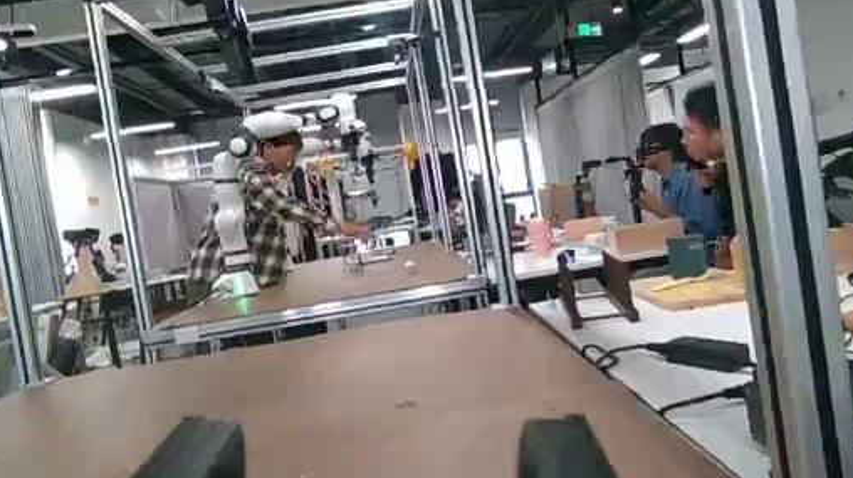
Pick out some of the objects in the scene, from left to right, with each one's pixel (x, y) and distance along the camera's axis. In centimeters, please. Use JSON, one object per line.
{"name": "silver metal frame", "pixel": [131, 25], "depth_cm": 246.3}
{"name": "pink bottle", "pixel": [539, 235], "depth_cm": 281.9}
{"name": "green exit sign", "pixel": [588, 29], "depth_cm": 658.1}
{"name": "black power adapter", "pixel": [714, 354], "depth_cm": 88.2}

